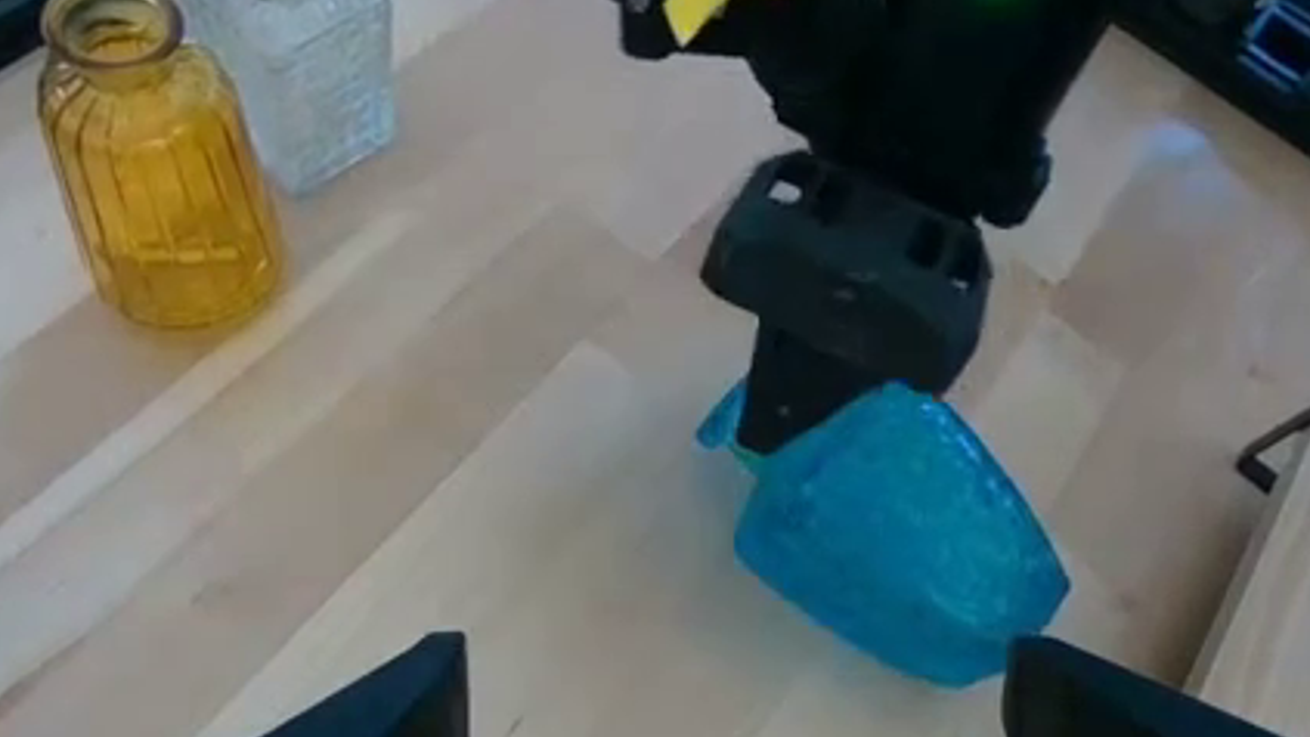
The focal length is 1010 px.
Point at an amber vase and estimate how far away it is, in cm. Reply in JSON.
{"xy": [134, 97], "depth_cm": 28.2}
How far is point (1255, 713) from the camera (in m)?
0.335
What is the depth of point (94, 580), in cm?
31.9
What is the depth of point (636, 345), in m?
0.397
